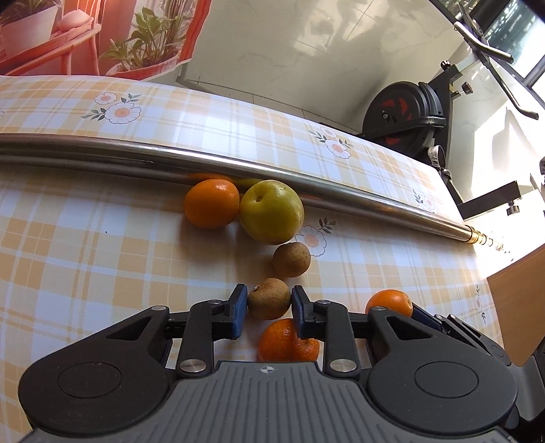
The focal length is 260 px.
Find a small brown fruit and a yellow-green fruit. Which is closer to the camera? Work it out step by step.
Small brown fruit: pixel (269, 300), depth ≈ 14.2 cm
Yellow-green fruit: pixel (271, 213), depth ≈ 16.9 cm
Comparison: 14.2 < 16.9
Closer: small brown fruit
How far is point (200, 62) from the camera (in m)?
0.99
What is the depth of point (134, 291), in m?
0.14
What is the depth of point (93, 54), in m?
0.42
